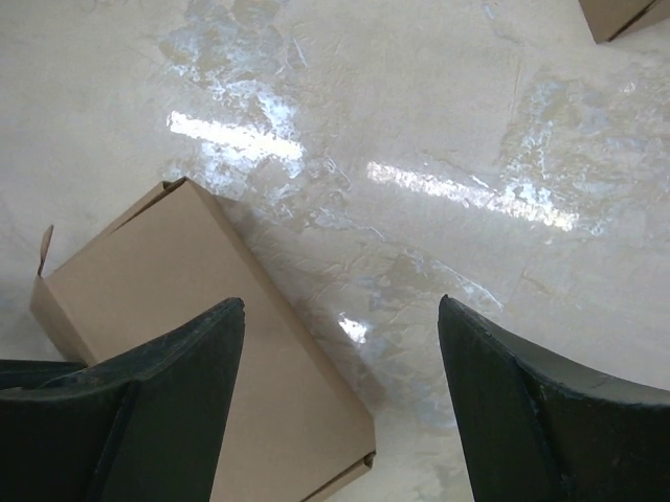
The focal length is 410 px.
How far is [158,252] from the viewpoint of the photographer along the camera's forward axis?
20.8cm

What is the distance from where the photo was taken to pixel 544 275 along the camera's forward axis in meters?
0.245

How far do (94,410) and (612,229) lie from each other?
0.267 metres

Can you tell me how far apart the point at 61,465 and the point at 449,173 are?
0.758ft

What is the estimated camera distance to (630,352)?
0.242 metres

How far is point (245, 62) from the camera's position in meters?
0.258

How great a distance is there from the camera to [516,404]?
8.2 centimetres

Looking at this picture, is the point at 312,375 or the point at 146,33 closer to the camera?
the point at 312,375

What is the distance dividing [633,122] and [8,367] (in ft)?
1.155

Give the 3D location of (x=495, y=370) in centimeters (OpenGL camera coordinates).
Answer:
(3.4, -2.6, -9.3)

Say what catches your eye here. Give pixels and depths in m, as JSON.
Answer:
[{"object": "paper box", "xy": [158, 261], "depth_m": 0.208}]

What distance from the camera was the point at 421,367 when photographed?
10.10 inches

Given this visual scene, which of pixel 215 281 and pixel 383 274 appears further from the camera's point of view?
pixel 383 274

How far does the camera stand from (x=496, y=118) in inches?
9.55

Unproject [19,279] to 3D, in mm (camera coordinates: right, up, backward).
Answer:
(-227, -16, -285)

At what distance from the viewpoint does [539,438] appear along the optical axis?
72 mm

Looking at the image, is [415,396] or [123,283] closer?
[123,283]

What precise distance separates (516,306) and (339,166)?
0.137 metres
